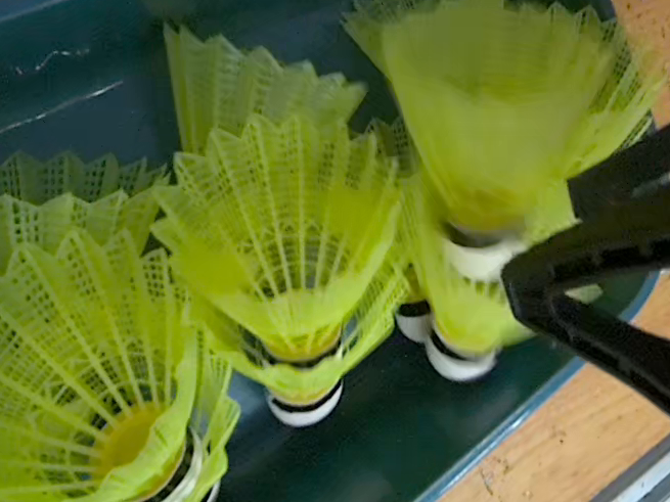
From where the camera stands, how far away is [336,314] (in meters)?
0.19

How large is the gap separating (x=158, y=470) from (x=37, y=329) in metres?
0.04

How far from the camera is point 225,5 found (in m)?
0.23

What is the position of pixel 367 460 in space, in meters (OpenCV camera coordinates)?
(0.013, 0.064, 0.238)

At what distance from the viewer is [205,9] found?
0.22m

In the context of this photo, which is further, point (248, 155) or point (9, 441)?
point (248, 155)

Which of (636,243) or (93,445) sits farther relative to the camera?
(93,445)

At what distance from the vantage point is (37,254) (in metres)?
0.18

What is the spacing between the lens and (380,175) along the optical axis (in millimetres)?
200

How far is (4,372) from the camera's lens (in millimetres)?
183

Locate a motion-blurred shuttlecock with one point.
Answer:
(497, 103)

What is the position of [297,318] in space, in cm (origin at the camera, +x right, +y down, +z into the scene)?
(-0.8, 1.6, 18.6)

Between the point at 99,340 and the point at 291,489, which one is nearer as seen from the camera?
the point at 99,340

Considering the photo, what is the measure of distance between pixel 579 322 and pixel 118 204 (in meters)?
0.12

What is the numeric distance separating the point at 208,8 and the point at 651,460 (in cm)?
29.1

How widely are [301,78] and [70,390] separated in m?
0.10

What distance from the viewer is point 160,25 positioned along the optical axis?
8.60 inches

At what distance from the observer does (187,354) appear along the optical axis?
0.18 metres
